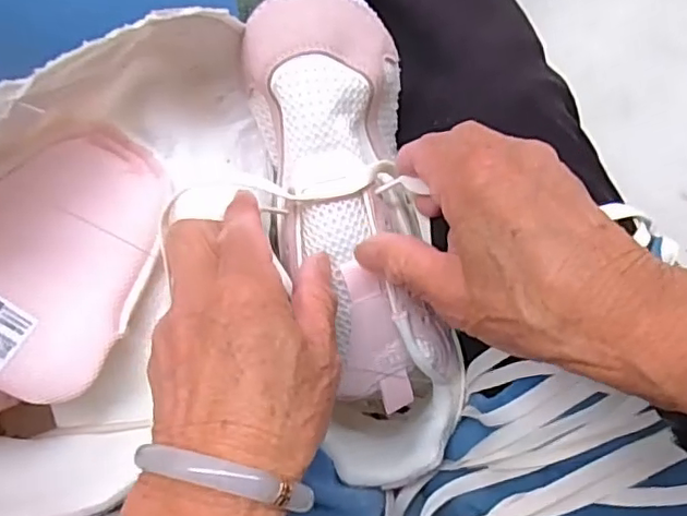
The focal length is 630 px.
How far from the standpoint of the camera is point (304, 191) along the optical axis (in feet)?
0.963

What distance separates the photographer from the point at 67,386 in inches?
10.71

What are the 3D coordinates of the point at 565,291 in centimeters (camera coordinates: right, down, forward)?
(7.4, 1.1, 20.7)

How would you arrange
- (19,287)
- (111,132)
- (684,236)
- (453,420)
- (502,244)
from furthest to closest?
(684,236), (453,420), (111,132), (19,287), (502,244)

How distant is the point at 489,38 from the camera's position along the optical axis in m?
0.347

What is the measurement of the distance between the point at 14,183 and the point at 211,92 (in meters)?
0.103

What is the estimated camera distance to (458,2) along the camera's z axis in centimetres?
37.3

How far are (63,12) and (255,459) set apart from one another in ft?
1.479

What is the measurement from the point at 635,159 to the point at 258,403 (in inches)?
21.36

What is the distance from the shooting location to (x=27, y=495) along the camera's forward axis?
26.9 cm

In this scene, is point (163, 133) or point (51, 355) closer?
point (51, 355)

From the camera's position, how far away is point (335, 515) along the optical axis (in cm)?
30.9

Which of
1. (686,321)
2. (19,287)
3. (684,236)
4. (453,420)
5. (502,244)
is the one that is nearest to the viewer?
(686,321)

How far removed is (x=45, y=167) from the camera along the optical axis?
0.276m

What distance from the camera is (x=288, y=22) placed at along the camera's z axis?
0.286 m

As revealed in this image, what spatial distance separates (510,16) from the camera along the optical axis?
0.391 m

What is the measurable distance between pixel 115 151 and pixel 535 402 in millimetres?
223

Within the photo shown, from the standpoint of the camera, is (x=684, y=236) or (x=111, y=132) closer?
(x=111, y=132)

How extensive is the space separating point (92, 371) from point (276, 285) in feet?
0.319

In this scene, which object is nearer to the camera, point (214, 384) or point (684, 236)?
point (214, 384)

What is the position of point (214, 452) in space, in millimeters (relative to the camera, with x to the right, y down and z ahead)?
(-44, 66, 216)

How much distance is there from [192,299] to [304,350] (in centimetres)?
4.7

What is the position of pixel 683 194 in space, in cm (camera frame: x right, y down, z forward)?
(34.5, -6.4, 63.4)
